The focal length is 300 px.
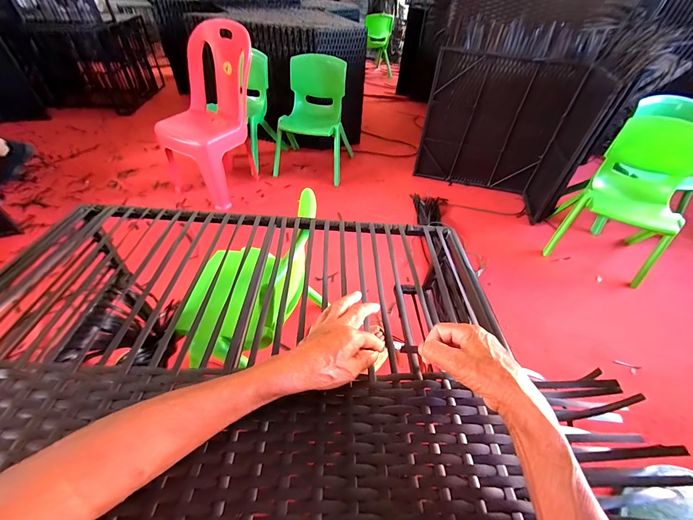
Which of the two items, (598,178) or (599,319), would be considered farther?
(598,178)

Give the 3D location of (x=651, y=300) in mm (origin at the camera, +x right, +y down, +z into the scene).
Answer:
(1239, 165, 1213)

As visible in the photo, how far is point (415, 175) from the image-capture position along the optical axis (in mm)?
1669

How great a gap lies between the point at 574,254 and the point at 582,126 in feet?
1.899

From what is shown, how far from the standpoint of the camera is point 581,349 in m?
0.965

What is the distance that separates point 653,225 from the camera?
110.3 cm

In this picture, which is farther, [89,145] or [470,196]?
[89,145]

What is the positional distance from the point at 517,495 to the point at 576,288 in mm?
1182

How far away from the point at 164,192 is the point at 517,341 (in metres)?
1.656

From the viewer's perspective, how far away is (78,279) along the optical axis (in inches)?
20.36

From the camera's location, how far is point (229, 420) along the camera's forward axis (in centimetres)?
26.1

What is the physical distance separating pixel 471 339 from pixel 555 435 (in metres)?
0.093

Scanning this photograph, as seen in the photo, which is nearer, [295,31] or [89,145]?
[295,31]

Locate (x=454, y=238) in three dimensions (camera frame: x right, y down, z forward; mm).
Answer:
(201, -40, 556)

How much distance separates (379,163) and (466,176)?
502 millimetres

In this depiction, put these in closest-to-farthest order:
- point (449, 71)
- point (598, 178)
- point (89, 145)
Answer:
point (598, 178), point (449, 71), point (89, 145)

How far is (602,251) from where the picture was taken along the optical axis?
1306mm

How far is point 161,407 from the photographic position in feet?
0.769

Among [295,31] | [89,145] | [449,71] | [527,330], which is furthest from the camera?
[89,145]

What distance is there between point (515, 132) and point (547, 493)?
1614mm

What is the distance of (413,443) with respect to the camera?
0.970ft

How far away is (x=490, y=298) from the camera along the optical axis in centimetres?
110.7

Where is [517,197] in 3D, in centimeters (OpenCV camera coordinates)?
(90.7, -32.9, 158.2)
